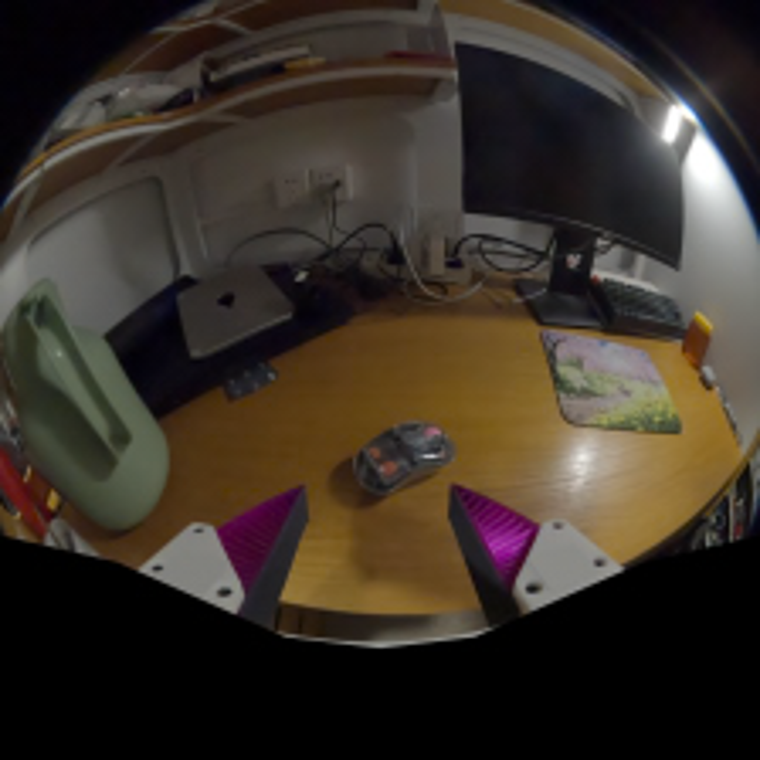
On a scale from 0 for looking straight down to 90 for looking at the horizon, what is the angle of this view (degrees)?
48°

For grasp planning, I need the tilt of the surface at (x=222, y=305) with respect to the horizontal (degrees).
8°

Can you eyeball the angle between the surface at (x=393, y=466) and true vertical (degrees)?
76°

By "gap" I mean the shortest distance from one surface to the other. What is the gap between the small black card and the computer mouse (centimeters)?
18 cm

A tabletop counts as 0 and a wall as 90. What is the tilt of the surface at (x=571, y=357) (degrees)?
1°

